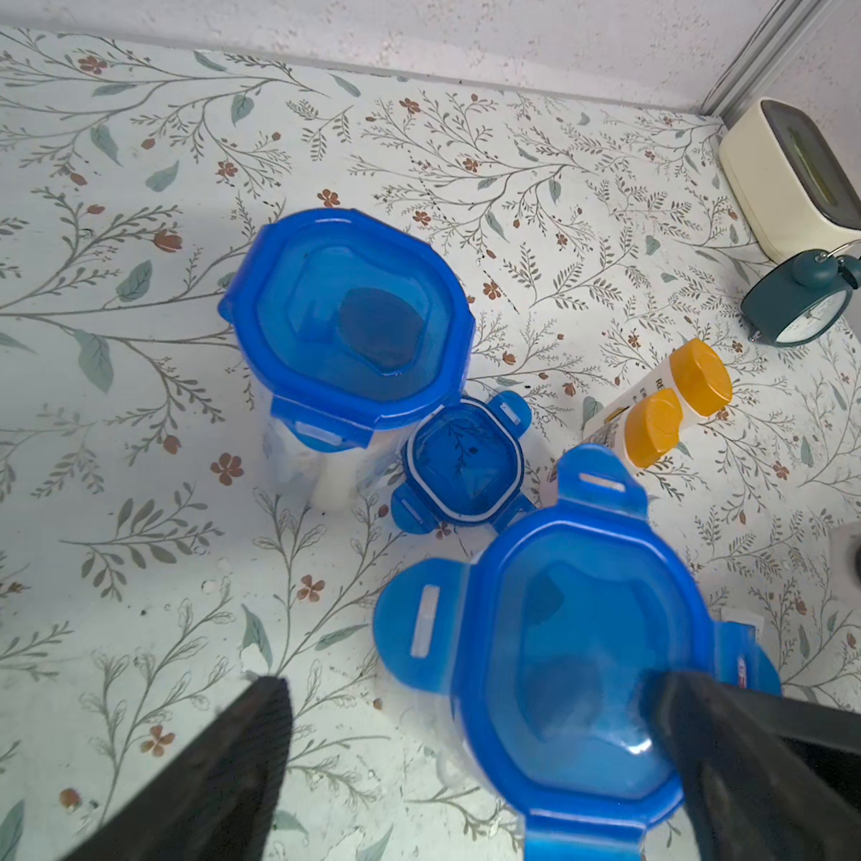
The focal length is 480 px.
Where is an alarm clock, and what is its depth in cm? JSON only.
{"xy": [788, 181], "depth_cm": 55.8}
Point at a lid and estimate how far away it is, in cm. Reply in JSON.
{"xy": [344, 306], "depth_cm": 17.9}
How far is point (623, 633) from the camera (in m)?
0.145
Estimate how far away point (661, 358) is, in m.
0.441
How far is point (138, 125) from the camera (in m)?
0.328
